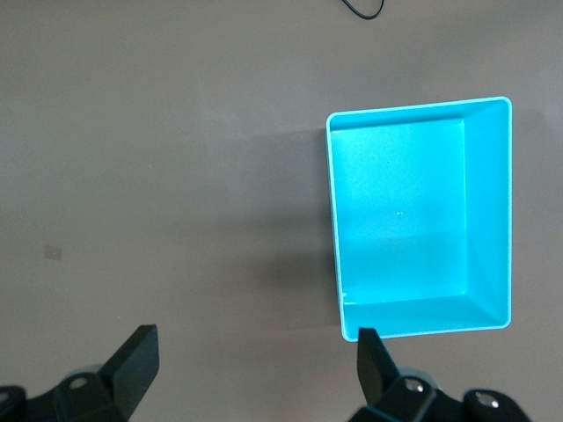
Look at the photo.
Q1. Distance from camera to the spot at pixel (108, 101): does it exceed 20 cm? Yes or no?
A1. Yes.

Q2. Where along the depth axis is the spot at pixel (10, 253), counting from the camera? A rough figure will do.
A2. About 57 cm.

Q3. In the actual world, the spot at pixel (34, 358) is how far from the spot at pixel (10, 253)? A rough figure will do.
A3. About 19 cm.

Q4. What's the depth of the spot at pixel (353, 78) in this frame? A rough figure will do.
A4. About 53 cm.

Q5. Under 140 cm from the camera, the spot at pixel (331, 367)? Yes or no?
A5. Yes.

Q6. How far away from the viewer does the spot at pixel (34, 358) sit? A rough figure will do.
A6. About 59 cm.

